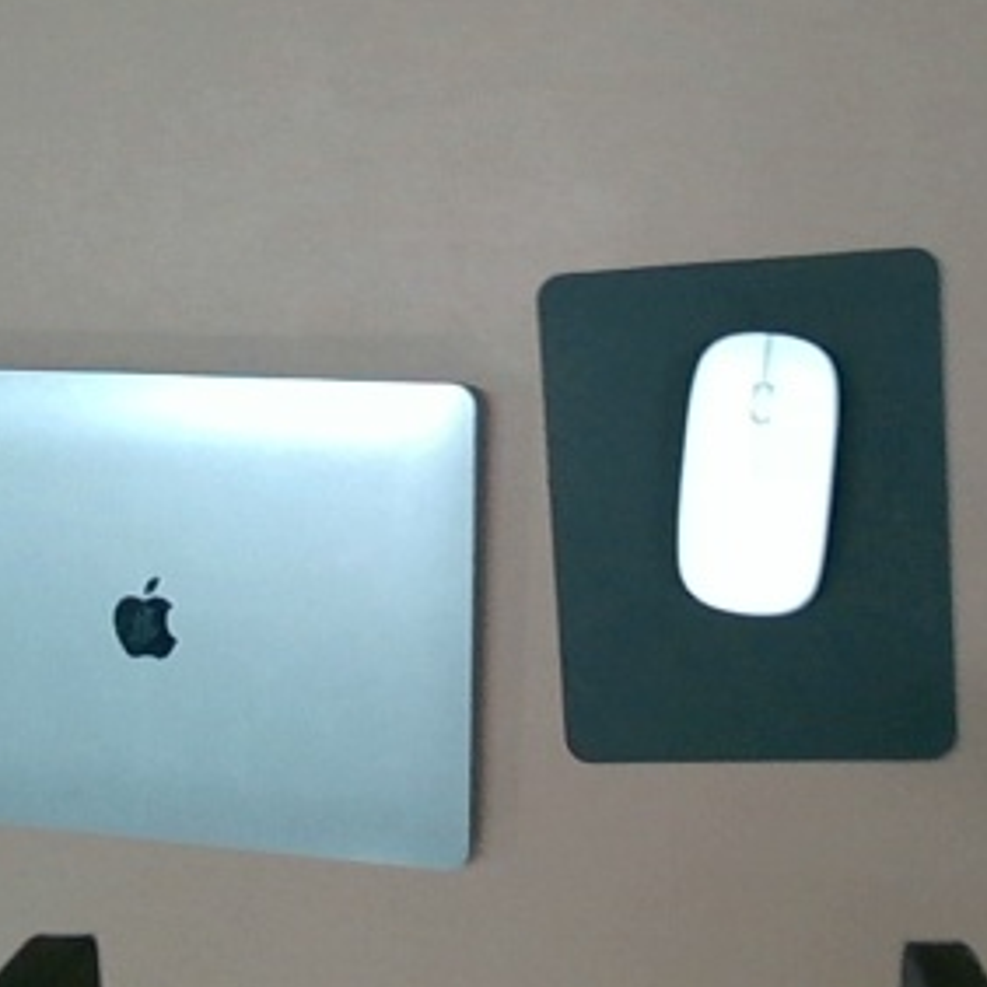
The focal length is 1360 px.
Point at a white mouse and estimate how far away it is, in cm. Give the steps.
Location: (764, 386)
Opposite edges: (744, 615), (772, 332)
Size in pixels = sqrt((772 - 744)**2 + (615 - 332)**2) = 284 px
Physical size ~ 11.5 cm
Distance from the camera = focal length * physical size / size in pixels = 1360 * 11.5 / 284 = 55.1 cm
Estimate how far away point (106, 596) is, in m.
0.608
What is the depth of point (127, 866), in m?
0.629
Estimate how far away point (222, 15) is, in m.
0.577
